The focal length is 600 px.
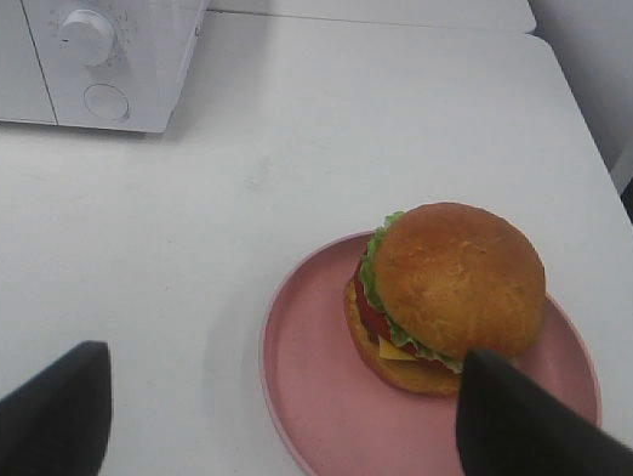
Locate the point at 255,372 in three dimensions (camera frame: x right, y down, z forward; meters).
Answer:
(-0.039, 0.085, 0.386)

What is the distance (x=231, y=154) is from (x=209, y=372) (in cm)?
20.9

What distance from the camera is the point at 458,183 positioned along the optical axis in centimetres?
51.5

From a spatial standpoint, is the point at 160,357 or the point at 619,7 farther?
the point at 619,7

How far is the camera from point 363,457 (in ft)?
1.16

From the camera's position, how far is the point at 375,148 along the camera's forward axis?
537 mm

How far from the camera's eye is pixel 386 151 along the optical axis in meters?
0.54

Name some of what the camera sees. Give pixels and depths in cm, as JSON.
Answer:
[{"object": "pink plate", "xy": [330, 436], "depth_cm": 35.8}, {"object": "burger", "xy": [454, 296], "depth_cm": 32.2}]

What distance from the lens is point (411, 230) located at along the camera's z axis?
0.35 metres

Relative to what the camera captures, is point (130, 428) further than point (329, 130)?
No

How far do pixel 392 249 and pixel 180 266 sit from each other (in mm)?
168

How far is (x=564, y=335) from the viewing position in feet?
1.29

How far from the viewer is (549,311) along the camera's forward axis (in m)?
0.40

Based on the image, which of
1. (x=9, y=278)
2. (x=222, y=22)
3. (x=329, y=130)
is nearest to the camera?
(x=9, y=278)

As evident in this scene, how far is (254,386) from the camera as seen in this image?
380 millimetres

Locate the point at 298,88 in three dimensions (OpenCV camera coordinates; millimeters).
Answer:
(-17, -147, 591)

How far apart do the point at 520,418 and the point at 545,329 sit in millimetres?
325

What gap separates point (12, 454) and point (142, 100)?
1.473 ft
